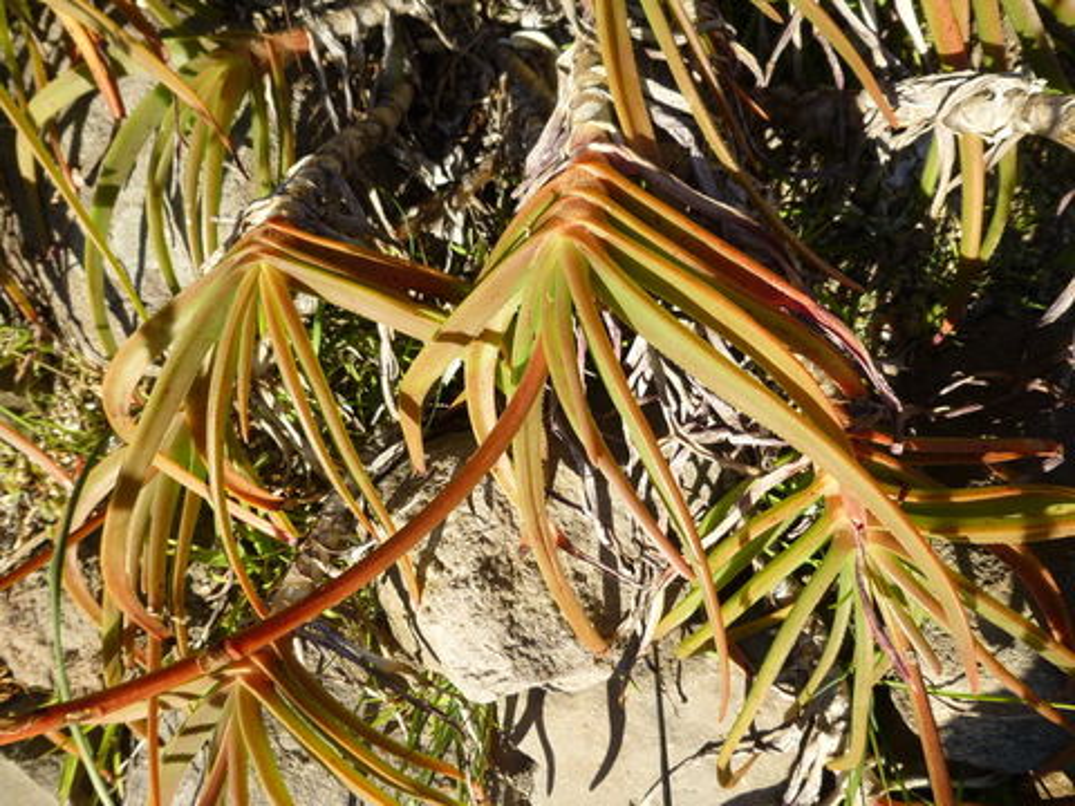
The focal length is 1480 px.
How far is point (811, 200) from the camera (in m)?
1.000
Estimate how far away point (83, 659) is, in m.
1.071
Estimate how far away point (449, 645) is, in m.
0.914
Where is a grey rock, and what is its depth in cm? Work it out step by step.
Position in the image: (502, 587)
Edges: (388, 486), (608, 675)
Size in the image = √((608 - 388)² + (675 - 486)²) = 290 px
True size ≈ 18.0 cm
Distance from the camera = focal length × true size / size in the image = 1480 × 18.0 / 290 = 91.9 cm
